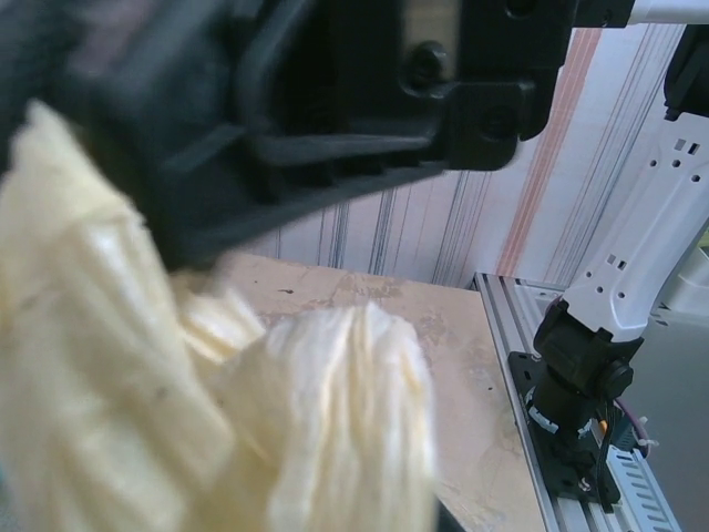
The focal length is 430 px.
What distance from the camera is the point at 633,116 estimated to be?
0.62m

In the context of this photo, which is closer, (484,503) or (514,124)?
(514,124)

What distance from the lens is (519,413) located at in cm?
49.7

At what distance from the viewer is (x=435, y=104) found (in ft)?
0.28

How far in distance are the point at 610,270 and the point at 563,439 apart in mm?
195

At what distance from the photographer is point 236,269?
680 mm

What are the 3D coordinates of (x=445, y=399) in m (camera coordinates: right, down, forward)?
(0.112, 0.160, 0.505)

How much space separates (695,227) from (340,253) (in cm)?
52.2

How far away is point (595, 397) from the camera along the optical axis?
0.42 m

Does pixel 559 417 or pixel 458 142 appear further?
pixel 559 417

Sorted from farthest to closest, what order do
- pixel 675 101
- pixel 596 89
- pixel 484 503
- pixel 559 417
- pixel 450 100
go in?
pixel 596 89 → pixel 559 417 → pixel 484 503 → pixel 675 101 → pixel 450 100

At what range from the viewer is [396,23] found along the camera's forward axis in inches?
3.05

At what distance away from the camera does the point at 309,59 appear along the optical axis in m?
0.08

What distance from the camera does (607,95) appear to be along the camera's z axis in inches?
24.04

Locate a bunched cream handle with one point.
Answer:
[332,421]

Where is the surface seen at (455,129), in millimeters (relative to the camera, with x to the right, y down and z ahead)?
(23, -30, 96)

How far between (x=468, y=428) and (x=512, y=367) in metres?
0.13

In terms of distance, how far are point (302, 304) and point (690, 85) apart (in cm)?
48.6
